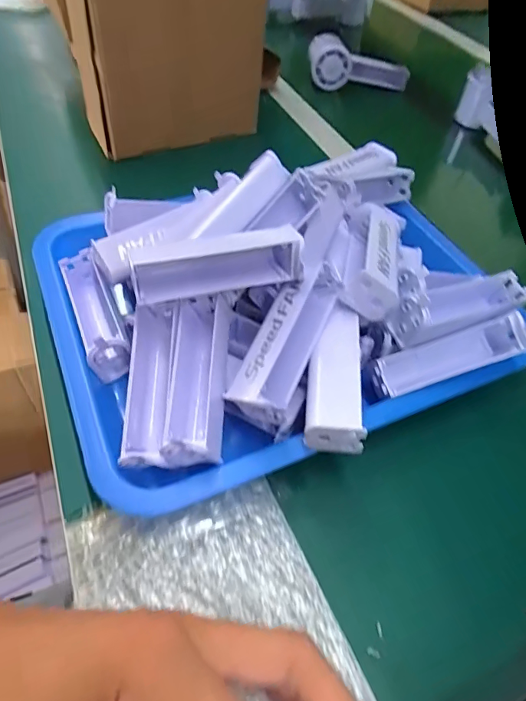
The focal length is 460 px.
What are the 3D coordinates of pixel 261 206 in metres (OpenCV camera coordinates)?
(-0.001, -0.100, 0.320)

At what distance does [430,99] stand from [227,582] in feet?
4.692

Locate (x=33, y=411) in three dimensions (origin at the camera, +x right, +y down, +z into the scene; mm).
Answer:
(-373, 99, 747)

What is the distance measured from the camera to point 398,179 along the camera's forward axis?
1.432 ft

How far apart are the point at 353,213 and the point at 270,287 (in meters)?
0.109

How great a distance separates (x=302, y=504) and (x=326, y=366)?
86 mm

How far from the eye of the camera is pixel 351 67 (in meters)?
0.687

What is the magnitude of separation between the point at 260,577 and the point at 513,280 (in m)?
0.267

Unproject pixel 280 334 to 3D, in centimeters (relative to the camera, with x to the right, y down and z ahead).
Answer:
(1.0, -0.9, 27.0)

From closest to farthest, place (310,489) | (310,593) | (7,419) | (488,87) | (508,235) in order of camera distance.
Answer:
(310,593) → (310,489) → (488,87) → (7,419) → (508,235)

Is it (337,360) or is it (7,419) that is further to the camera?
(7,419)

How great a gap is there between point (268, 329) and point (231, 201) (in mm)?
92

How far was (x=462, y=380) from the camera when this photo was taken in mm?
303

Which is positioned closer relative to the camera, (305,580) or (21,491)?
(305,580)

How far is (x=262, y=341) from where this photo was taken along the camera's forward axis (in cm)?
27.3

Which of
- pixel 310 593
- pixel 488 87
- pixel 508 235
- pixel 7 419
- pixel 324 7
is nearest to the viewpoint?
pixel 310 593

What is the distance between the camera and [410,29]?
1143 mm

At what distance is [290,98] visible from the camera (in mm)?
689

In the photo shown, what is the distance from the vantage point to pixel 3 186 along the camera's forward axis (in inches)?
40.35

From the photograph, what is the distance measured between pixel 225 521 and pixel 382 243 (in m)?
0.207

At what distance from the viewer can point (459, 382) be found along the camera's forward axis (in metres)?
0.302

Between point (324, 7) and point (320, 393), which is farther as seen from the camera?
point (324, 7)

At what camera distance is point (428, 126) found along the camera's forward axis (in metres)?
1.359
